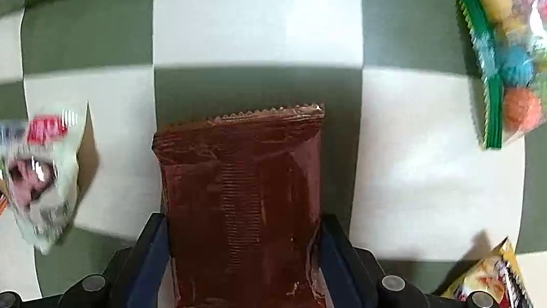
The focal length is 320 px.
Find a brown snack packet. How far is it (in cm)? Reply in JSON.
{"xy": [245, 217], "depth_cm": 10.9}
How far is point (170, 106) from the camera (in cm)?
17.6
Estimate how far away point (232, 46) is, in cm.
17.1
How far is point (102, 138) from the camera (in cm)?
18.2
